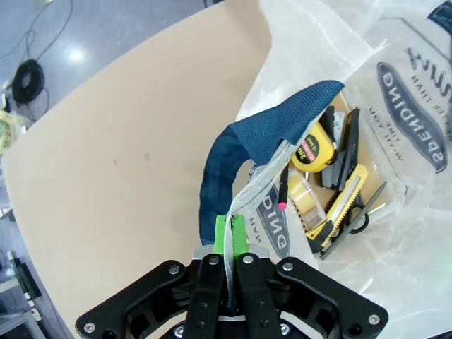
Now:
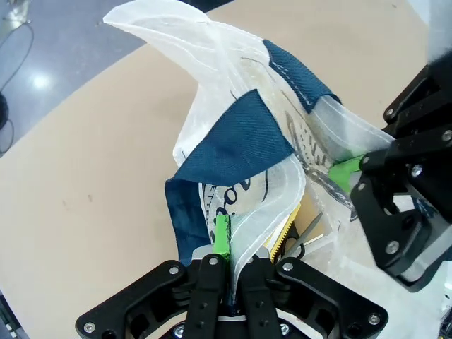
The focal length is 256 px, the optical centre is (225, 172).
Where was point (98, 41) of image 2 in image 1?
[141, 13]
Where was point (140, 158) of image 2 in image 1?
[206, 117]
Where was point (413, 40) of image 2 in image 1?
out of view
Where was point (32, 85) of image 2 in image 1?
[70, 54]
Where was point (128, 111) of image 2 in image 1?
[194, 69]
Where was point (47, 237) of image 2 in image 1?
[91, 198]
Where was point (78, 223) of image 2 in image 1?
[128, 183]
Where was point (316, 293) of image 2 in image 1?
on the gripper
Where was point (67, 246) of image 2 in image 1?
[113, 208]
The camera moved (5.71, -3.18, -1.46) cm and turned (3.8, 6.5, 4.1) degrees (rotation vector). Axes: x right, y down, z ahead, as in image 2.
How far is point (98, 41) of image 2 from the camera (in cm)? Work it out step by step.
Match in image 1: (141, 13)
Lens distortion: too large to triangulate
Depth by eye ~ 133.1 cm
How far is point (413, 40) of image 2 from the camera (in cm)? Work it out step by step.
Match in image 1: out of view, so can't triangulate
Depth by eye ~ 40.2 cm
